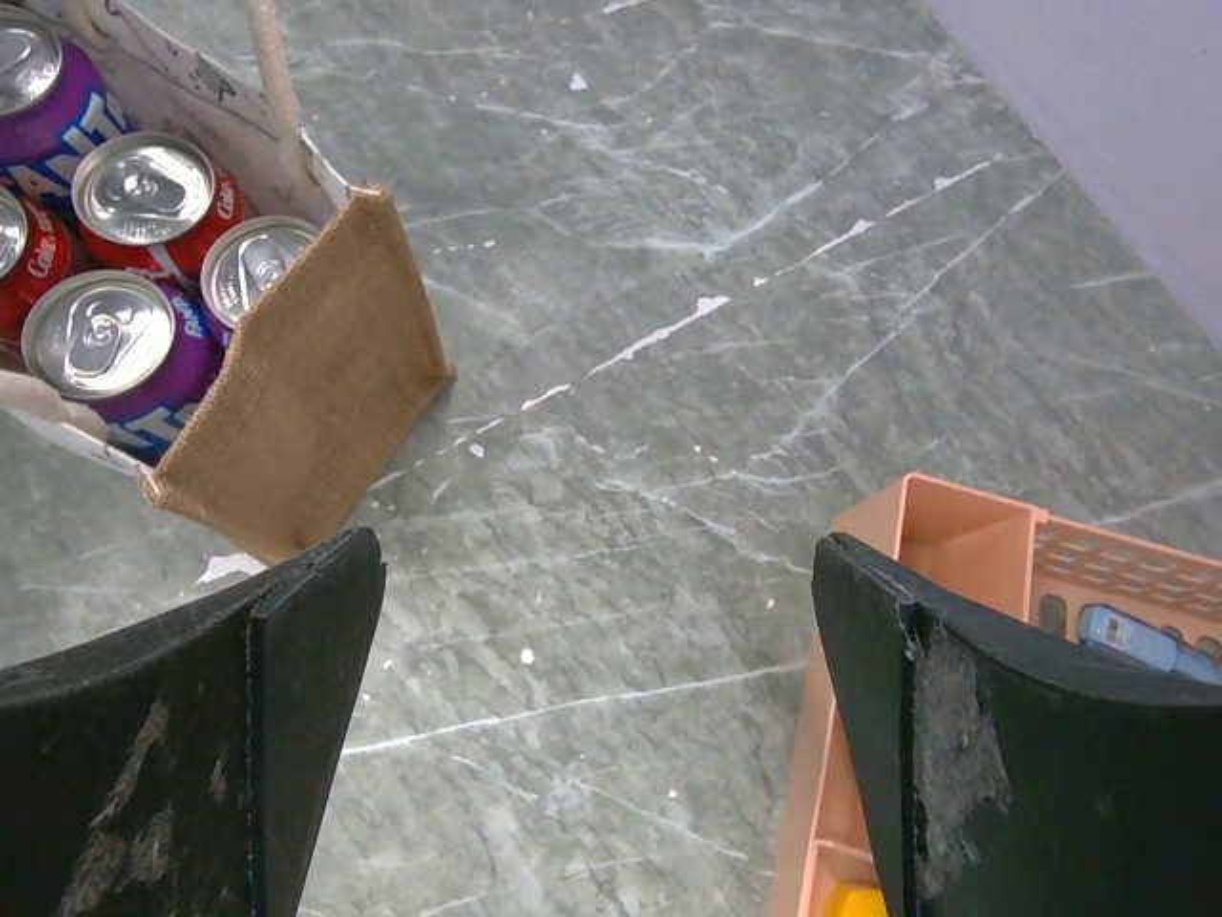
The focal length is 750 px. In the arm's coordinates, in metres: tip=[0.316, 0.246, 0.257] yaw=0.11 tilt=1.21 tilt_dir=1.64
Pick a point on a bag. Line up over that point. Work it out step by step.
Bag: pixel (287, 411)
Where the gripper would land: (564, 638)
Gap right in the picture ≈ -0.119 m
Gap up in the picture ≈ 0.081 m
Picture right, in the arm's axes = (cos(yaw), sin(yaw)) = (cos(0.11), sin(0.11)) = (0.994, 0.110)
Picture up, in the arm's axes = (-sin(yaw), cos(yaw)) = (-0.110, 0.994)
Move = gap right × picture right + gap up × picture up = -0.119 × (0.994, 0.110) + 0.081 × (-0.110, 0.994) = (-0.127, 0.067) m
New position = tip + move = (0.316, 0.246) + (-0.127, 0.067) = (0.189, 0.313) m
Distance to move = √((-0.127)² + 0.067²) = 0.144 m
Lined up before moving (within 0.02 m)? 0.144 ≥ 0.02, so no
